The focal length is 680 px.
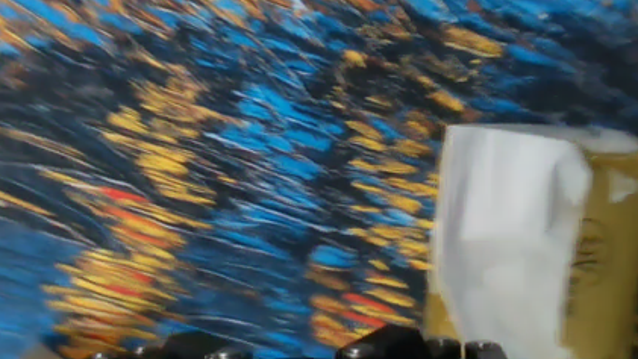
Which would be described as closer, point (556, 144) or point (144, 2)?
point (556, 144)

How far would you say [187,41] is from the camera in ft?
1.163

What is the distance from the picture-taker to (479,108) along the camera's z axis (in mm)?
366

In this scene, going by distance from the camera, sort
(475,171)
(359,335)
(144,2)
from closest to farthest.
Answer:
(475,171)
(144,2)
(359,335)

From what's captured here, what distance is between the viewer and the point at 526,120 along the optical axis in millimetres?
368

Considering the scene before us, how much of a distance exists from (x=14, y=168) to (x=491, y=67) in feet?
0.845

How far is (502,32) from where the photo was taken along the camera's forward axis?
362 millimetres

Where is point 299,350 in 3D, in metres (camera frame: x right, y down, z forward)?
(-0.011, 0.093, 0.377)

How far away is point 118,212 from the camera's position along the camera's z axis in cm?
36.3

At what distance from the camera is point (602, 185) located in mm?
313

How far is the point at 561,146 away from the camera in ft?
0.977

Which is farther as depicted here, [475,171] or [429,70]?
[429,70]

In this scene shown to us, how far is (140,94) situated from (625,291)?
25.6 centimetres

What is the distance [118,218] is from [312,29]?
0.144m

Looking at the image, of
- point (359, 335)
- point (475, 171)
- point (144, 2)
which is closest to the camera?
point (475, 171)

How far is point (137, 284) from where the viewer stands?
0.367 meters

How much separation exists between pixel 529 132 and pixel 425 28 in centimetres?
9.1

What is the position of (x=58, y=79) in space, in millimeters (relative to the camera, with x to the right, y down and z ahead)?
(-136, -52, 354)

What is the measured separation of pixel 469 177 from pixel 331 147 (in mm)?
92

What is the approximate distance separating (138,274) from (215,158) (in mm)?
75

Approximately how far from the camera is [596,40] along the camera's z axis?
0.364 m

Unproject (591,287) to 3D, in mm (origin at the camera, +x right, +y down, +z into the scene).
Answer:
(124, 49, 318)
